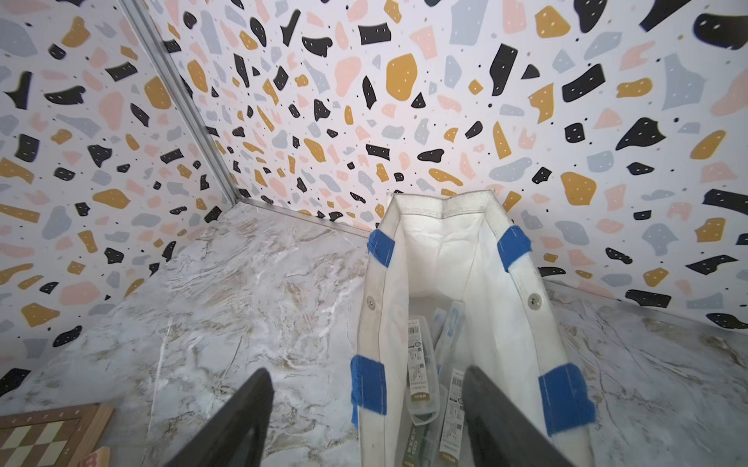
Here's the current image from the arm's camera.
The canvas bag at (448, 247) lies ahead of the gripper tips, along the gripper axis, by 27.9 cm.
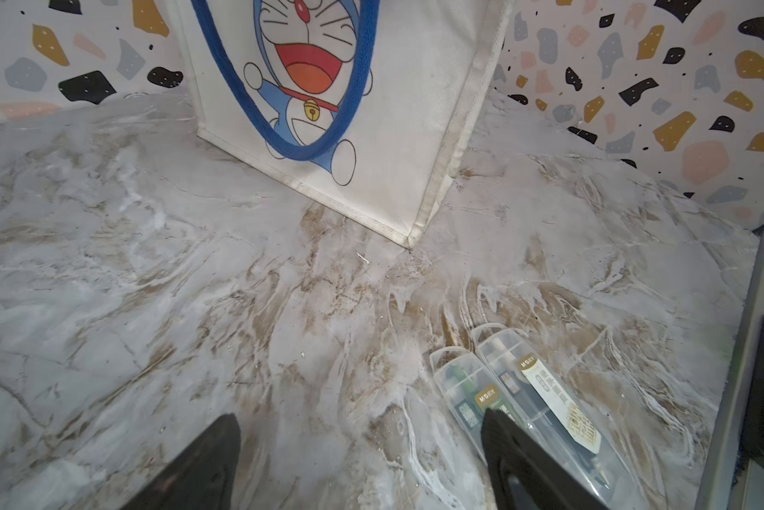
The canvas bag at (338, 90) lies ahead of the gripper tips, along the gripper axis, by 21.8 cm.
